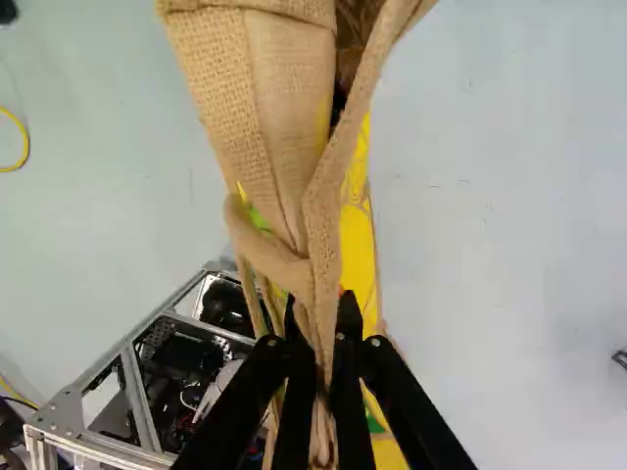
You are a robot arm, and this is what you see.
[request] Please give distance of pixel (87, 282) from pixel (246, 440).
a: 60.6 cm
b: 108.9 cm
[reply] b: 108.9 cm
[request] Not the pixel distance, the real one: how far is pixel (562, 423) from pixel (569, 398)?
a: 4.1 cm
b: 1.9 cm
c: 17.7 cm
d: 8.5 cm
[reply] c: 17.7 cm
[request] Verify: pixel (87, 282) has smaller depth from the camera than pixel (217, 314).
a: Yes
b: No
[reply] b: No
